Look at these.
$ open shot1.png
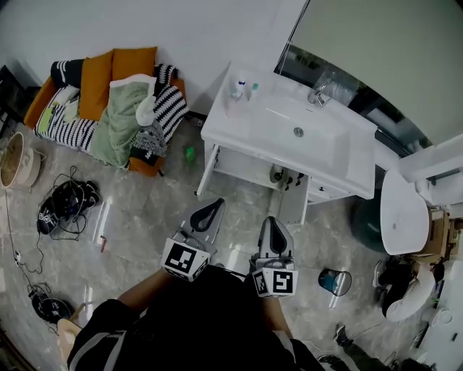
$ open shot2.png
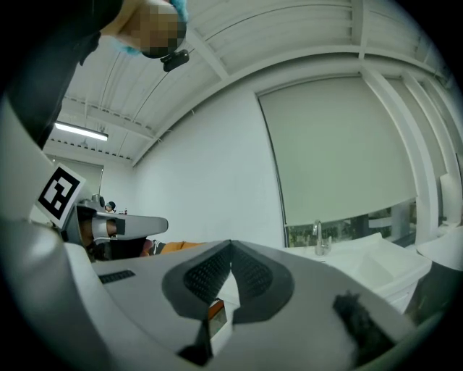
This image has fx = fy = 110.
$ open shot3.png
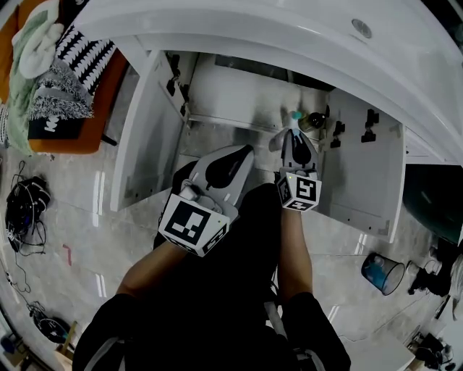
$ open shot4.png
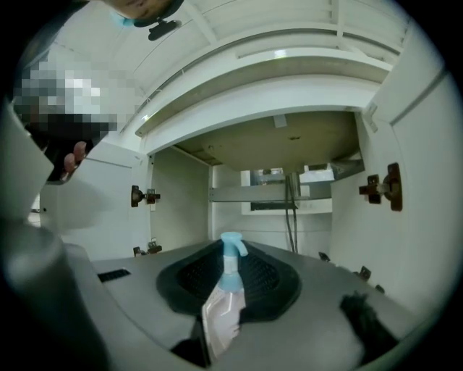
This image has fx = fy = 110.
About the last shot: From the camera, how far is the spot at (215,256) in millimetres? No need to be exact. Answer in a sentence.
That's 90mm.
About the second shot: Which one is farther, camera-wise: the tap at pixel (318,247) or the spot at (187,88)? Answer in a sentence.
I think the spot at (187,88).
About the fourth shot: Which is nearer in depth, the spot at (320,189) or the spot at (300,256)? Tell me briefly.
The spot at (300,256), it seems.
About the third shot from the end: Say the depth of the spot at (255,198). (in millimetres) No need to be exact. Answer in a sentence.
It's 873mm away.
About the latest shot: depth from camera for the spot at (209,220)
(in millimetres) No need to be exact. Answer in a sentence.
I'd say 643mm.
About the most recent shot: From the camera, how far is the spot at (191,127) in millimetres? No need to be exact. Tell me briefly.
About 208mm.
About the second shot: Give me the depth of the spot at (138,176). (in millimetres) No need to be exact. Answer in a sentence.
The camera is 2573mm from the spot at (138,176).
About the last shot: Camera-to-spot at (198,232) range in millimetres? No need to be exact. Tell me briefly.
Approximately 533mm.
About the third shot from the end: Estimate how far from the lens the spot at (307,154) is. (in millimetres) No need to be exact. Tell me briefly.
855mm, roughly.
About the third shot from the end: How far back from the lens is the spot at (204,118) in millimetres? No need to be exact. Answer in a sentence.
It's roughly 1364mm from the lens.
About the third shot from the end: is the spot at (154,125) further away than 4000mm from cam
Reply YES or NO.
NO
